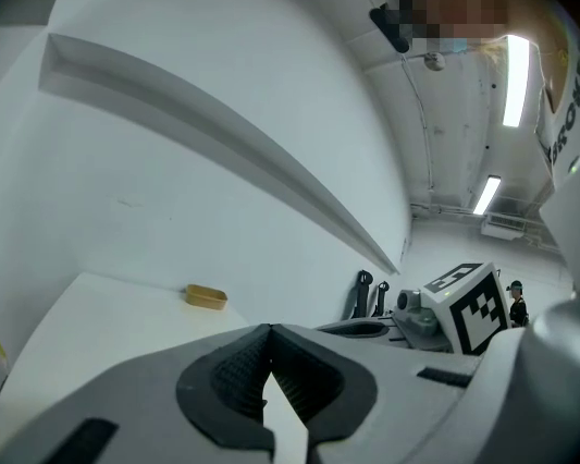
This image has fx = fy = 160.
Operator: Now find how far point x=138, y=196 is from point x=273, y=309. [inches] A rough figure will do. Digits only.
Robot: 38
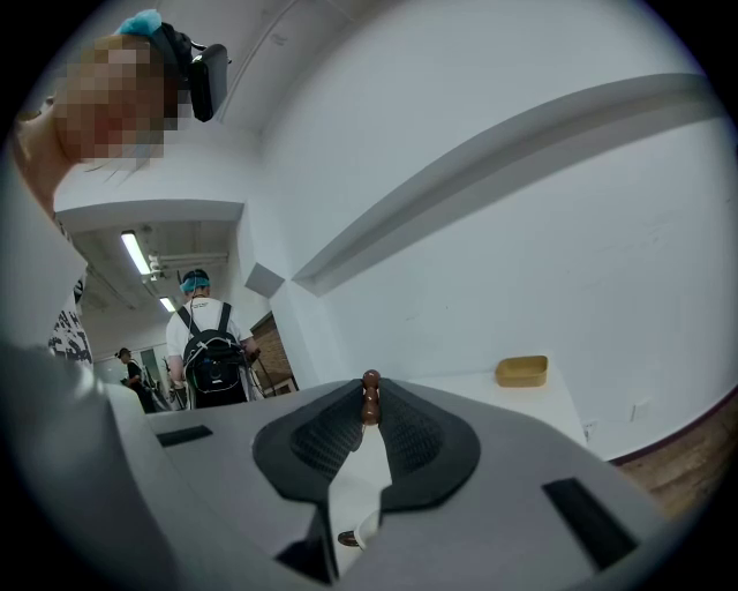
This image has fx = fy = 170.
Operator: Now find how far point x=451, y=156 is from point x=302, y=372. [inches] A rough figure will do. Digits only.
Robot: 55
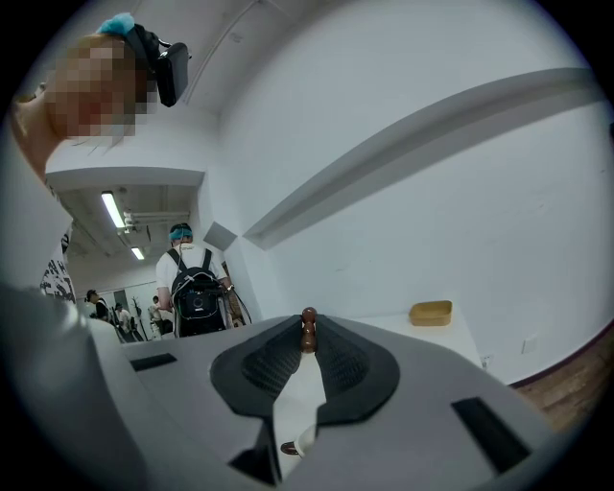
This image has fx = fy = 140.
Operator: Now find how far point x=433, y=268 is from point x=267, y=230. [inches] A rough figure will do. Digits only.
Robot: 42
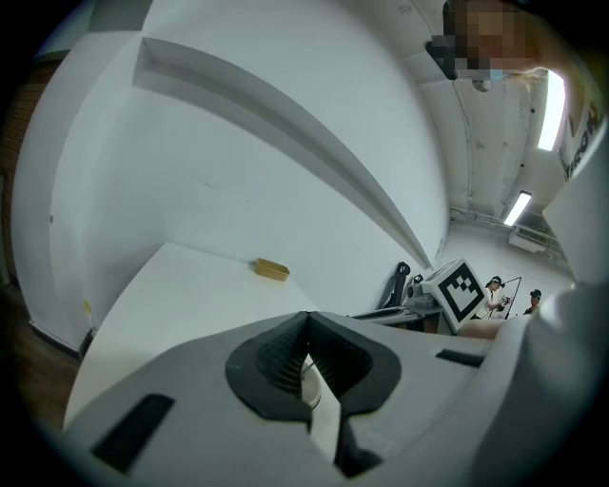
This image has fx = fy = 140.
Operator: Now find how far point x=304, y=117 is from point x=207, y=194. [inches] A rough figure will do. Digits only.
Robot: 22
